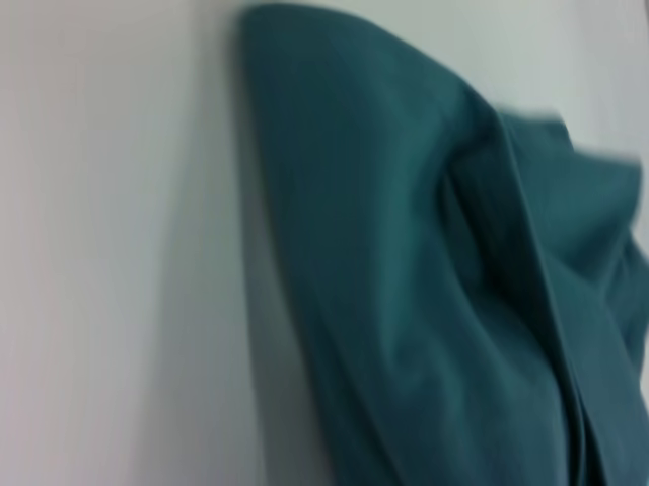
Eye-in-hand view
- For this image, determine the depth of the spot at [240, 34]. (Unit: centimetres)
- 22 cm
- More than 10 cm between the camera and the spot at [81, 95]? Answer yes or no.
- Yes
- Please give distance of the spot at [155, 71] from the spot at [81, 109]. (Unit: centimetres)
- 3 cm
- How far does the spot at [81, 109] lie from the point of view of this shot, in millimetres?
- 169 mm
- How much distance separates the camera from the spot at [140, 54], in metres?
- 0.19 m
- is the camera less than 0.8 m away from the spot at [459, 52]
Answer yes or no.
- Yes
